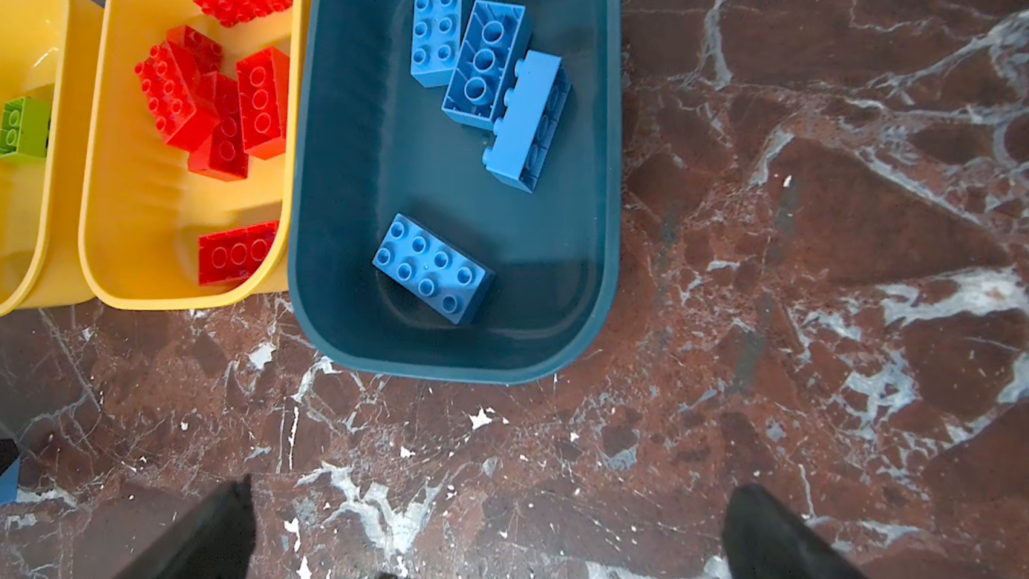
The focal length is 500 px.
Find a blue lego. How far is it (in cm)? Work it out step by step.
Location: (419, 260)
Edge pixels: (383, 239), (480, 302)
Span in pixels = sqrt((480 - 383)**2 + (302 - 239)**2) = 116 px
Physical span ~ 6.7 cm
Depth = focal length * physical span / span in pixels = 500 * 6.7 / 116 = 28.9 cm
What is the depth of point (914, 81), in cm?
23.3
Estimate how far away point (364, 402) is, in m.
0.304
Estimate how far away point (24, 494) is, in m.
0.390
